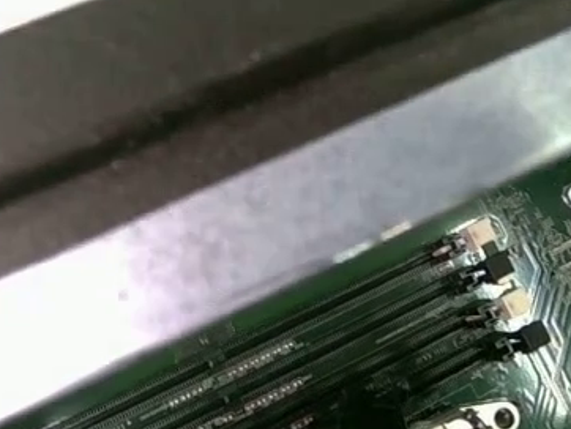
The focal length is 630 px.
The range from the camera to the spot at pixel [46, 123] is 3.3 cm.
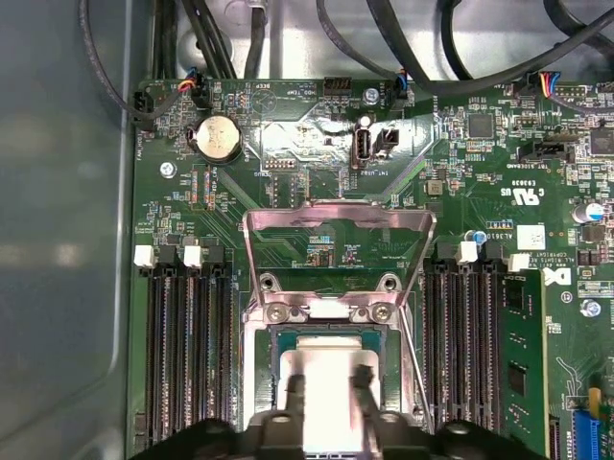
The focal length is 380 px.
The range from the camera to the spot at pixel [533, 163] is 17.8 cm.
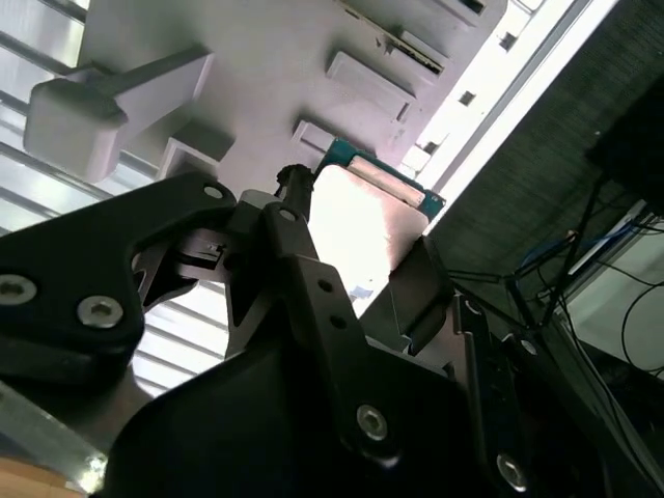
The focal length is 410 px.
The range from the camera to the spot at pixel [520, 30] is 24.9 cm.
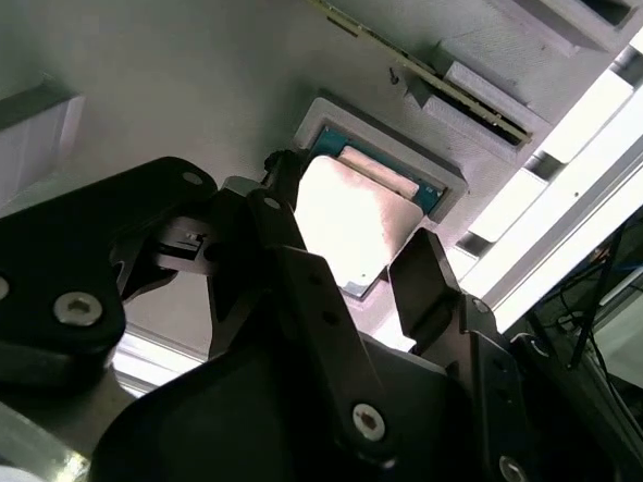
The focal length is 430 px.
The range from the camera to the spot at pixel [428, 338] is 12.4 cm.
